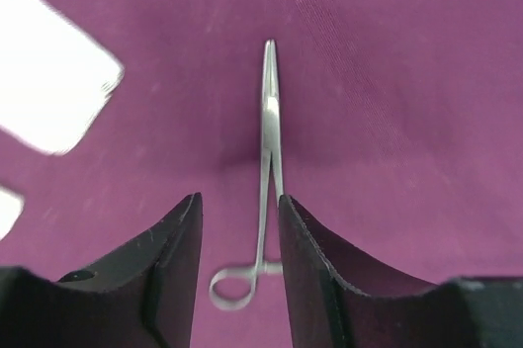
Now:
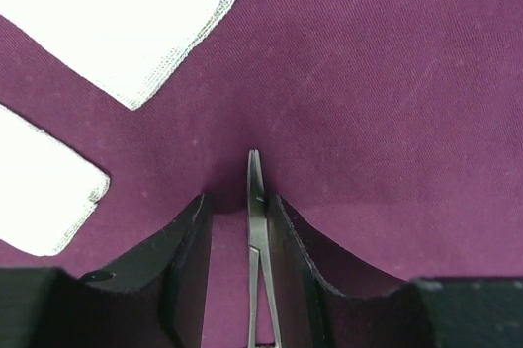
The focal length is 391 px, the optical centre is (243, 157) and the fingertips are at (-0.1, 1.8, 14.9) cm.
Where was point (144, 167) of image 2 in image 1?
[157, 57]
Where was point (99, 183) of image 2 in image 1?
[113, 73]
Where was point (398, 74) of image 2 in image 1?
out of view
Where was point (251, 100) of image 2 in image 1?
out of view
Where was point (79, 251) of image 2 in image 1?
[90, 149]
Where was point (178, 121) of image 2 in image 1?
[192, 5]
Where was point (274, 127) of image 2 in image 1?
[289, 16]
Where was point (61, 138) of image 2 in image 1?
[75, 20]
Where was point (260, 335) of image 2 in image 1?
[268, 249]
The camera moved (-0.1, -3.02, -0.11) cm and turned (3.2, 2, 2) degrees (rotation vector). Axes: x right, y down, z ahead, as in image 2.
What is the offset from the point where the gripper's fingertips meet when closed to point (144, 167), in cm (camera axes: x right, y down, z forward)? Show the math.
Match in image 1: (157, 57)
Lens distortion: small
Corrected for the turn = (157, 57) rotated by (-3.2, -2, -2) degrees = (141, 82)
Shift in y = 82 - 167 = -85 px
Pixels from centre = 82 - 157 = -75 px
Depth = (focal length * move down - pixels from centre * move ahead) / shift = (391 * (-3.02) - (-75) * (-0.11)) / (-85) = (-1180.82 - 8.25) / (-85) = -1189.07 / (-85) = 14.0 cm
Right of the camera = (x - centre x) * depth / focal length = (144 - 243) * 14.0 / 391 = -3.5 cm
Down from the camera = (y - centre y) * depth / focal length = (167 - 157) * 14.0 / 391 = 0.4 cm
Offset = (right, down, depth) - fingertips = (-3.5, 0.4, 14.0) - (-0.1, 1.8, 14.9) = (-3.4, -1.4, -0.9) cm
Would the fingertips close on that exact spot? maybe
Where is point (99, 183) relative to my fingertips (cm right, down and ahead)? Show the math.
Match in image 1: (113, 73)
Lens distortion: small
Corrected for the turn = (113, 73) rotated by (-3.2, -2, -2) degrees = (97, 100)
Shift in y = 100 - 183 = -83 px
Pixels from centre = 100 - 157 = -57 px
Depth = (focal length * move down - pixels from centre * move ahead) / shift = (391 * (-3.02) - (-57) * (-0.11)) / (-83) = (-1180.82 - 6.27) / (-83) = -1187.09 / (-83) = 14.3 cm
Right of the camera = (x - centre x) * depth / focal length = (99 - 243) * 14.3 / 391 = -5.3 cm
Down from the camera = (y - centre y) * depth / focal length = (183 - 157) * 14.3 / 391 = 1.0 cm
Offset = (right, down, depth) - fingertips = (-5.3, 1.0, 14.3) - (-0.1, 1.8, 14.9) = (-5.2, -0.8, -0.6) cm
Would the fingertips close on that exact spot? no
